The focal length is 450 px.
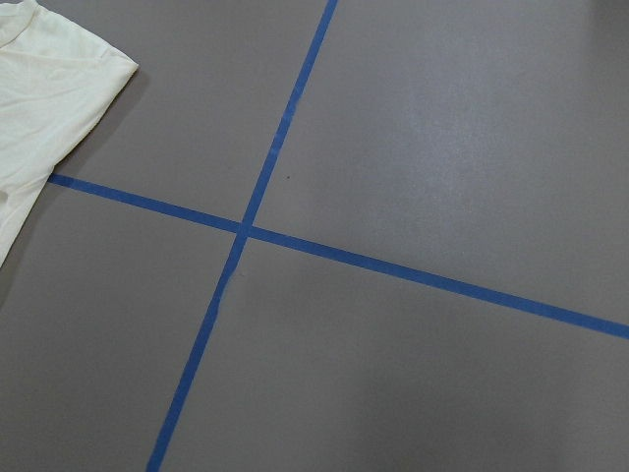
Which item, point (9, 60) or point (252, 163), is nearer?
point (252, 163)

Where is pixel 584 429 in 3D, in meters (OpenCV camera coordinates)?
(0.190, 0.138, 0.320)

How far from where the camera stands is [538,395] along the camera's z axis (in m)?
0.33

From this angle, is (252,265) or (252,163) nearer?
(252,265)

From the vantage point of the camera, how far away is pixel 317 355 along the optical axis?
348 mm

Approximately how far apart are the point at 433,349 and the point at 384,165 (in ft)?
0.52

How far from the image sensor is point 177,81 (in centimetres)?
44.4

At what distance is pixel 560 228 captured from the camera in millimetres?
369

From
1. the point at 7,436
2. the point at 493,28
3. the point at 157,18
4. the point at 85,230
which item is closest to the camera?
the point at 7,436

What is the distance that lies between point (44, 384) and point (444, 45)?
0.46 metres

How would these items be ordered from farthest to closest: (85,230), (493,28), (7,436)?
1. (493,28)
2. (85,230)
3. (7,436)

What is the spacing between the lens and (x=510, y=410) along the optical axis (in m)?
0.33

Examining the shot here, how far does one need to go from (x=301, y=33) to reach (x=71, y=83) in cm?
23.3

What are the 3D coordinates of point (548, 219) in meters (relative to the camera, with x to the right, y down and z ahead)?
(0.191, -0.012, 0.372)

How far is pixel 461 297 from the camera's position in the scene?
1.167 ft

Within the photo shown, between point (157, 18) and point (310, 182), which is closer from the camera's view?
point (310, 182)

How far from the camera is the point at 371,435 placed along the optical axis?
327 millimetres

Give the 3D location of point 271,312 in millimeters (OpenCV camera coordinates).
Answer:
(-35, 62, 362)

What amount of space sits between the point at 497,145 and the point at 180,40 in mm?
325

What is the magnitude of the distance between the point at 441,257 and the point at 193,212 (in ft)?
0.70

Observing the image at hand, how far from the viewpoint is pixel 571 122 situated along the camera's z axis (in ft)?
1.31

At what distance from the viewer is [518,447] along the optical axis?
1.045ft
